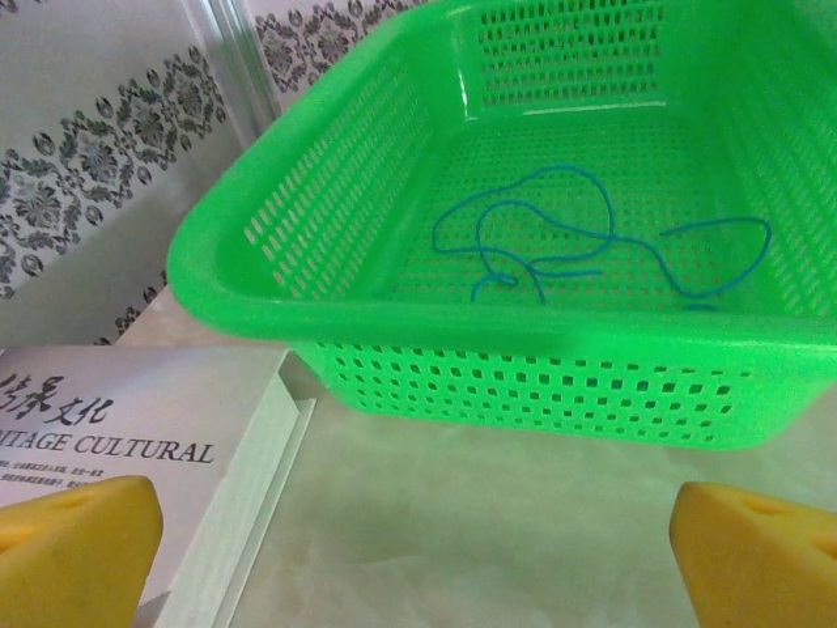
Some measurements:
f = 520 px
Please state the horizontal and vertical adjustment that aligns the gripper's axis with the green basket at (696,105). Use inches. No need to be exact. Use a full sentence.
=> The sideways and vertical offset from the gripper's axis to the green basket at (696,105) is 8 inches right and 2 inches up.
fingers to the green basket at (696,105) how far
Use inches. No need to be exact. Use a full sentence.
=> The separation between the fingertips and the green basket at (696,105) measures 15 inches.
